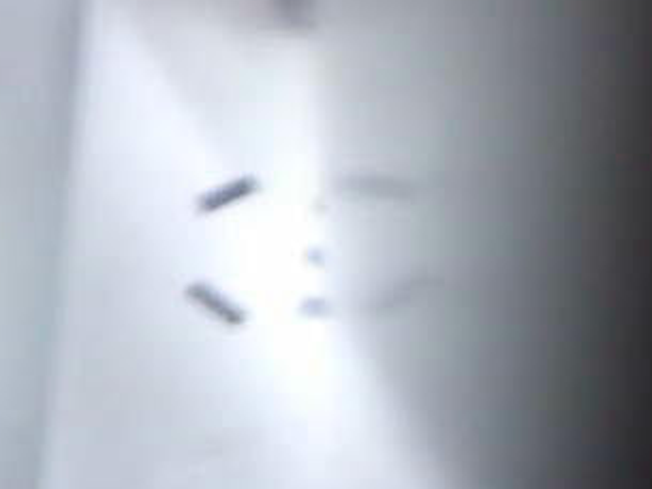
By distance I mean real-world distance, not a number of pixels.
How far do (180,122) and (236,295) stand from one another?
26 mm

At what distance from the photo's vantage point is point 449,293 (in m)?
0.137

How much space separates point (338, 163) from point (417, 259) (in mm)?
18

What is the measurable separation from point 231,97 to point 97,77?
0.063ft

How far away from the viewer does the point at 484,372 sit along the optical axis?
0.446 feet

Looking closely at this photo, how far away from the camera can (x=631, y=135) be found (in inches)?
5.50

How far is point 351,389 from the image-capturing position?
13.5 cm

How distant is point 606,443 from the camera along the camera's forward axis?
0.136 m

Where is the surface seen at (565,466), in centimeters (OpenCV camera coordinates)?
(3.4, 3.1, 13.5)

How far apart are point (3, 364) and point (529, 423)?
75 millimetres

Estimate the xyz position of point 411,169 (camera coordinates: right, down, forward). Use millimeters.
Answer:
(12, -11, 138)

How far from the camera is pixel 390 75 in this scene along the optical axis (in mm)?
139

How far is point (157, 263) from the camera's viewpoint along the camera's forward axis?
0.447 feet

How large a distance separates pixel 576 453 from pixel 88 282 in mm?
73

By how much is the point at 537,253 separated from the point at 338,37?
41 millimetres

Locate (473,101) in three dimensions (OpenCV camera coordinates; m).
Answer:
(0.021, -0.020, 0.139)

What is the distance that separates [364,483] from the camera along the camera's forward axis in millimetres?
134

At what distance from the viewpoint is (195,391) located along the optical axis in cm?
13.4
